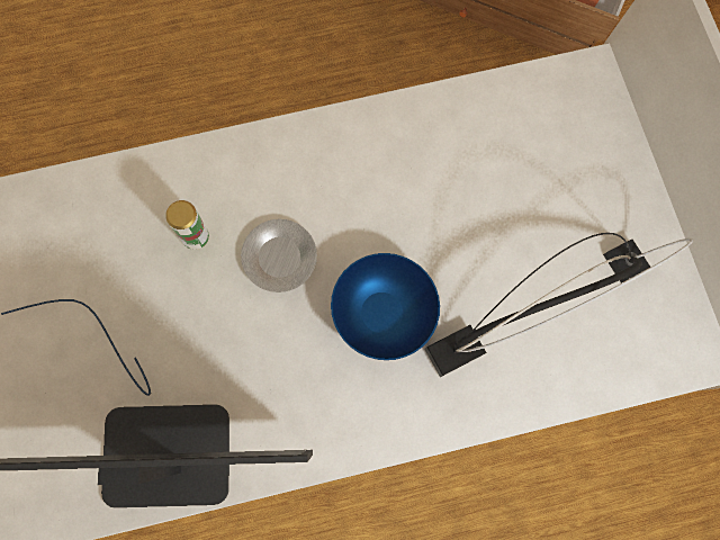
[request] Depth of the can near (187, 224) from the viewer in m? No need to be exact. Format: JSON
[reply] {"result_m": 1.1}
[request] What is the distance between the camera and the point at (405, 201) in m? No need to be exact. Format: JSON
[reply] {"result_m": 1.3}
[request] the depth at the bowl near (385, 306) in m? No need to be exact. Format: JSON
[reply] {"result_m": 1.2}
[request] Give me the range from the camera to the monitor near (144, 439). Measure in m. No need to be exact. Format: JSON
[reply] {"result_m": 1.1}
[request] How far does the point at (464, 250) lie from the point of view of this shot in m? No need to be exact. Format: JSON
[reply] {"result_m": 1.3}
